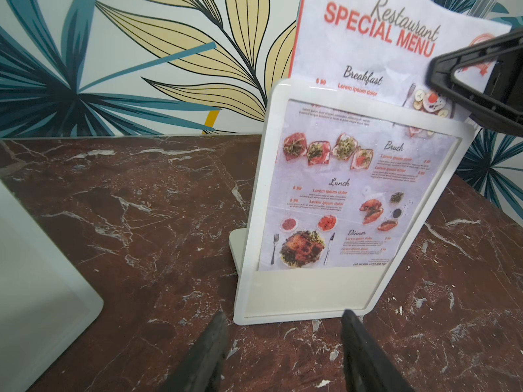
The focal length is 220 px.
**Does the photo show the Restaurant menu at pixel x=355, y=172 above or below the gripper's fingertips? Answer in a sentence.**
In the photo, the Restaurant menu at pixel x=355, y=172 is above the gripper's fingertips.

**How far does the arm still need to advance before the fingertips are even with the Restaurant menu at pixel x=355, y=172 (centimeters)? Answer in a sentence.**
The remaining forward travel before the fingers are even with the Restaurant menu at pixel x=355, y=172 is 9.5 centimetres.

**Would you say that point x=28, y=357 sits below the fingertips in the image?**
Yes.

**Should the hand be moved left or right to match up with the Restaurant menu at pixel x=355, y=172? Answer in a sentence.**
From the hand's current position, the Restaurant menu at pixel x=355, y=172 is to the right.

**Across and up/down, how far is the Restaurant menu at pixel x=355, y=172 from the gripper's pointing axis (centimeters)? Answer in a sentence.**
To line the gripper up with the Restaurant menu at pixel x=355, y=172 in its own frame, it should move 5.5 centimetres to the right and 2.5 centimetres up.

